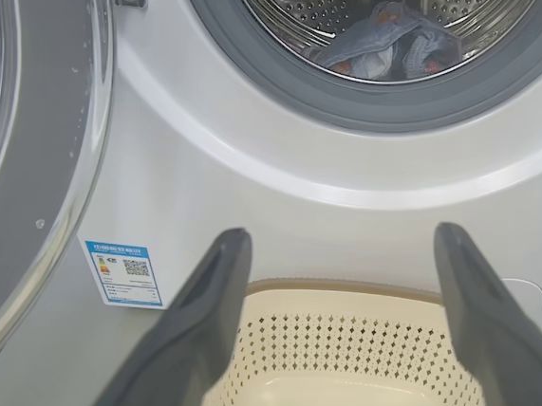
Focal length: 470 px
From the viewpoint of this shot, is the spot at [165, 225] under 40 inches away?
yes
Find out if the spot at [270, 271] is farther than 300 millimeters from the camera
yes
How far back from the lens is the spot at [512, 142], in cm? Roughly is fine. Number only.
37
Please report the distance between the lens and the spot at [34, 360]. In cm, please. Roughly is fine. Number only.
56
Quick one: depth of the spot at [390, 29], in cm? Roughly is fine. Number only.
47
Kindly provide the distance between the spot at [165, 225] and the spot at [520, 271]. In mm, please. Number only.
365
